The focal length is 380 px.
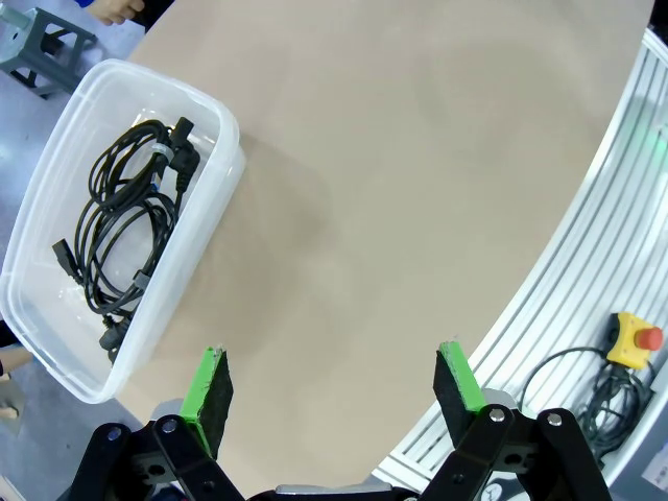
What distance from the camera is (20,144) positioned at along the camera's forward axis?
144.8cm

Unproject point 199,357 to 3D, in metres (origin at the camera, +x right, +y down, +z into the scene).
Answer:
(-0.157, 0.119, 0.420)

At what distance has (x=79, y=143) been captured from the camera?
359mm

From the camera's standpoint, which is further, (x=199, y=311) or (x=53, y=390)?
(x=53, y=390)

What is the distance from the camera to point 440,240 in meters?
0.400

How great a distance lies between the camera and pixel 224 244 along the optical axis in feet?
1.376

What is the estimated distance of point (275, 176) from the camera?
416mm

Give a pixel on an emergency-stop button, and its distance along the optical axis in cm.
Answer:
(640, 341), 43.8 cm

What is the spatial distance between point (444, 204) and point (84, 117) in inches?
16.50

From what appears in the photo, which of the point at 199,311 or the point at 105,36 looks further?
the point at 105,36

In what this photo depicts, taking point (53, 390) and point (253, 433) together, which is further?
point (53, 390)

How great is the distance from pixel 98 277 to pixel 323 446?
33.4 cm

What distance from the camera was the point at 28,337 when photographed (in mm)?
327

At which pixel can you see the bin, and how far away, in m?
[225, 157], 0.312 m

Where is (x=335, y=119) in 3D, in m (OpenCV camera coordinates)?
(0.004, -0.156, 0.410)

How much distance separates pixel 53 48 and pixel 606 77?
2.226 meters

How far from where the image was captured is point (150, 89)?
0.340m

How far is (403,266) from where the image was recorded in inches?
15.89

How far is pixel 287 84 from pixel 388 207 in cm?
19.0
